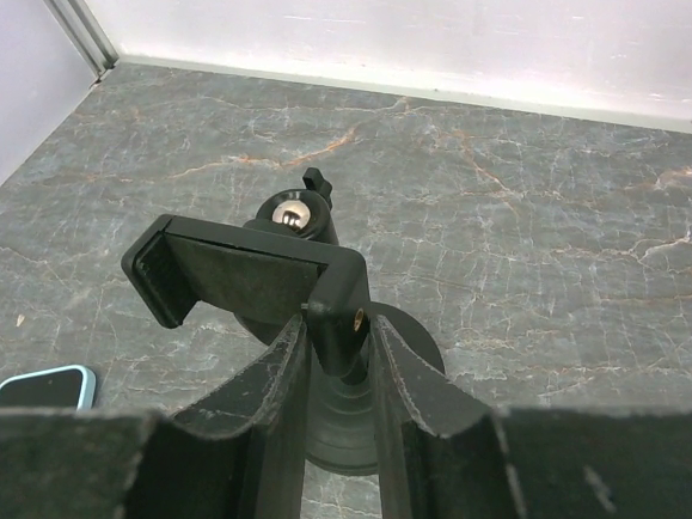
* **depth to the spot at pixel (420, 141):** 0.419 m.
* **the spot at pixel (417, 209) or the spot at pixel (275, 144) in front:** The spot at pixel (417, 209).
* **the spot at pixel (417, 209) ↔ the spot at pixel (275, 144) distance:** 0.160 m.
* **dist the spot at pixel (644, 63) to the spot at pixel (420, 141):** 0.190 m.
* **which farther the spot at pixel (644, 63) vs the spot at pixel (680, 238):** The spot at pixel (644, 63).
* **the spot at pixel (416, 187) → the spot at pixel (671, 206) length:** 0.189 m.
